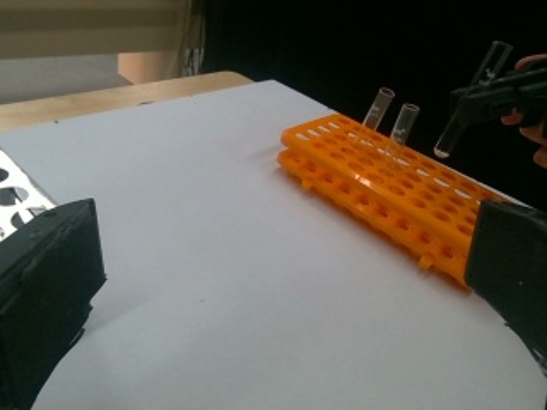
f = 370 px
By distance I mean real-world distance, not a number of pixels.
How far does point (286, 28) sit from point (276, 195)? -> 1180 mm.
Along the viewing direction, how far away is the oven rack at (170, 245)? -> No oven rack in view, so I can't say.
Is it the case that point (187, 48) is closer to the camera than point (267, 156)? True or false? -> False.
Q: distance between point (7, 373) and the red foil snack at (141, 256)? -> I can't spot any red foil snack.
